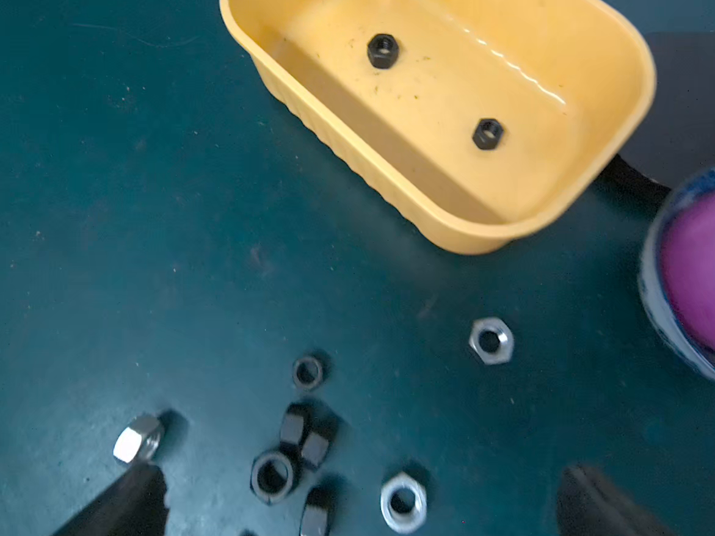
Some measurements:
From the image, the width of the small silver nut at (490, 340) is estimated at 26 millimeters.
Weighing the small silver nut at (490, 340) against the black nut at (380, 47) for camera distance, the nearer is the small silver nut.
Taking depth into account, the small silver nut at (490, 340) and the black nut at (380, 47) are 220 millimeters apart.
